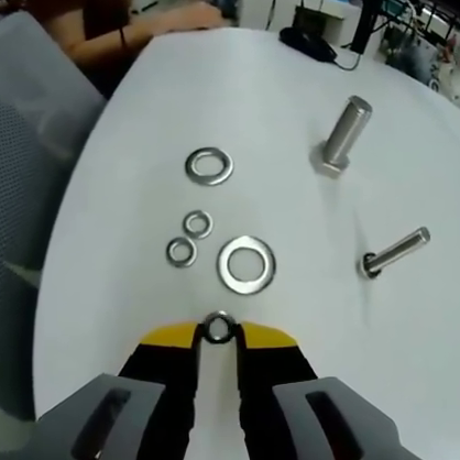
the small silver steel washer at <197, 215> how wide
0.019 m
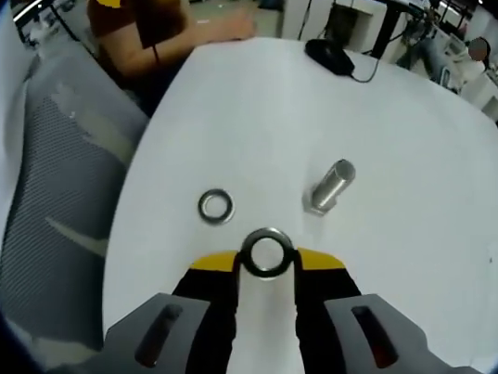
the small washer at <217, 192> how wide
0.035 m
